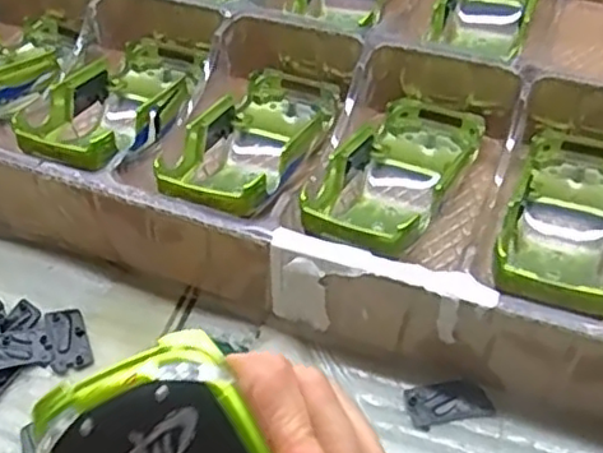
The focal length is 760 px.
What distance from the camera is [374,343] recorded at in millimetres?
324

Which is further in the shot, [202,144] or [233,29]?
[233,29]

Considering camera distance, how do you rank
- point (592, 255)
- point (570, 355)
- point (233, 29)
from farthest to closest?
point (233, 29)
point (592, 255)
point (570, 355)

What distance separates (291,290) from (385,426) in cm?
6.8

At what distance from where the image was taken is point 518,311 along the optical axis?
0.286 meters

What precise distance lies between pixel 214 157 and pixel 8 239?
115mm

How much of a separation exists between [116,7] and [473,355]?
293mm

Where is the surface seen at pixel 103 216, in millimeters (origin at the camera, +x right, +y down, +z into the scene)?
(-92, -5, 348)

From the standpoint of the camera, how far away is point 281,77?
43.7 cm

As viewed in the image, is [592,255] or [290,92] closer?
[592,255]

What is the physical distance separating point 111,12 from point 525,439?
328mm

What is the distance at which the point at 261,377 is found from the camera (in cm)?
18.4

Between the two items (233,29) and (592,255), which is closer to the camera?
(592,255)

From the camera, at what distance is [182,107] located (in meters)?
0.403

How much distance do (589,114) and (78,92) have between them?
264 mm

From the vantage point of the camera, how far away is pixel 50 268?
363mm

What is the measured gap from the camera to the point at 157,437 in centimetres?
16.6

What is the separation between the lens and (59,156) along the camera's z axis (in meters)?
0.351

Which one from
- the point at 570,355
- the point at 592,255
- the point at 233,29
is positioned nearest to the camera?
the point at 570,355

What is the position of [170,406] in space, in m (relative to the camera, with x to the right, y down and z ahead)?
(-0.030, 0.041, 0.167)

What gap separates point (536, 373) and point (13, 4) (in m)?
0.399

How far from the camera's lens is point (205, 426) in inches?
6.62

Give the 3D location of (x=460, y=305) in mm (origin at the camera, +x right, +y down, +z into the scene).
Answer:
(60, 30, 291)
